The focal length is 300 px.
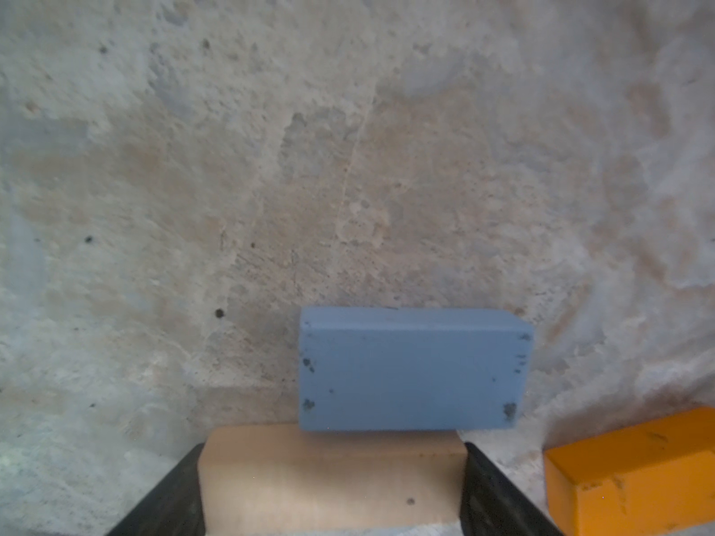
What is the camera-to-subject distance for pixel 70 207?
71 mm

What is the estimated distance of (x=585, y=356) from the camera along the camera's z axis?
0.334 ft

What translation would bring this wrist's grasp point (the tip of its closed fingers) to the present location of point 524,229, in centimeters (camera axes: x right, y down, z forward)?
(5.7, -6.6, 0.0)

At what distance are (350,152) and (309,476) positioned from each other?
8.2 centimetres

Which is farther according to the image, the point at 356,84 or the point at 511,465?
the point at 511,465

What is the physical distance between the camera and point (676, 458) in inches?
3.84

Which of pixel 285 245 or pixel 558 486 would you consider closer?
pixel 285 245

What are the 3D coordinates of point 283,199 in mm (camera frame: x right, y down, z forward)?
(-20, -17, 79)

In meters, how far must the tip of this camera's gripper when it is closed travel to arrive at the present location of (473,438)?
0.050

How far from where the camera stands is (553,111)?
86 mm

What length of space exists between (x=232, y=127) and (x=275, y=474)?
0.281 feet

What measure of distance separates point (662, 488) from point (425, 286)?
0.314ft

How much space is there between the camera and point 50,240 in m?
0.072

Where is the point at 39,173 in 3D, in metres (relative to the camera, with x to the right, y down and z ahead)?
(-0.080, -0.022, 0.069)

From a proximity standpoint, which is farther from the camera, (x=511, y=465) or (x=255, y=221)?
(x=511, y=465)

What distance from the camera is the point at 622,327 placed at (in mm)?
102

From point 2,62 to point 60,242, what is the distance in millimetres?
39

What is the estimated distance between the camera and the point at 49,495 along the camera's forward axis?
0.276 feet

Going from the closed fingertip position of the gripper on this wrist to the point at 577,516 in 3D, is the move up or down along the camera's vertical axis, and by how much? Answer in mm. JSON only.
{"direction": "down", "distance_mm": 17}

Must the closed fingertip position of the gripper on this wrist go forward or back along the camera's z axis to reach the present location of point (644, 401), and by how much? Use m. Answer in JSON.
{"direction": "forward", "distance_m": 0.019}

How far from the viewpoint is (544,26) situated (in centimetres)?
8.1

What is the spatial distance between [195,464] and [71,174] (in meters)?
0.077

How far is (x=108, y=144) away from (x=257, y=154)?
0.036 m

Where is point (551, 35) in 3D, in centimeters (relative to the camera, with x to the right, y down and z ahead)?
(4.7, -5.3, 8.2)

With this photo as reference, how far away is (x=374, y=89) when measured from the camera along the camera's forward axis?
0.255 feet
